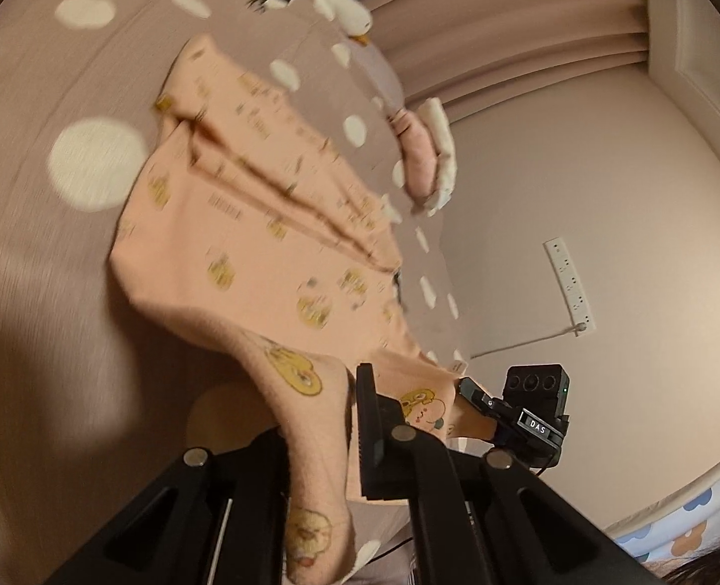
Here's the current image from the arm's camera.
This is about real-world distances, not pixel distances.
- direct distance pixel <148, 205>–pixel <176, 443>: 13 cm.
- distant one of pixel <176, 443>, pixel <148, 205>: Pixel <148, 205>.
- closest to lens, pixel <352, 271> or pixel <558, 81>: Pixel <352, 271>.
- pixel <545, 127> camera range: 111 cm.
